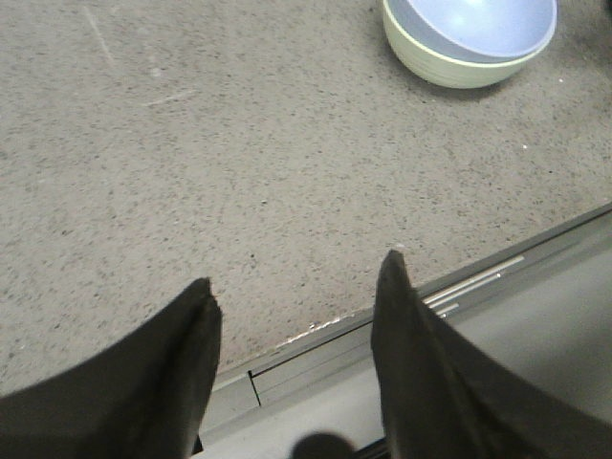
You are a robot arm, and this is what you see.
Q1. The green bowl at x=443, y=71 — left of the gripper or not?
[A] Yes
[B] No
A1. [B] No

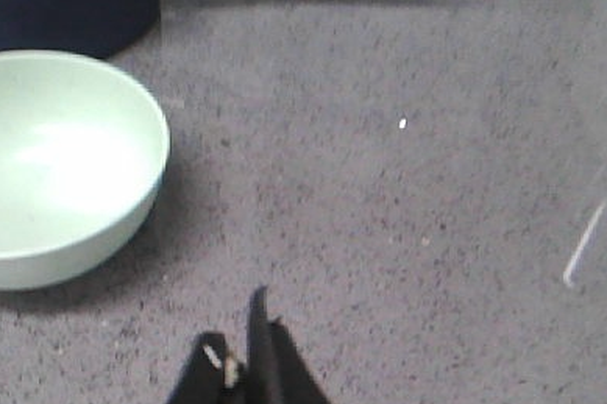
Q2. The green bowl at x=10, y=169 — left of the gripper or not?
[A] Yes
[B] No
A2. [A] Yes

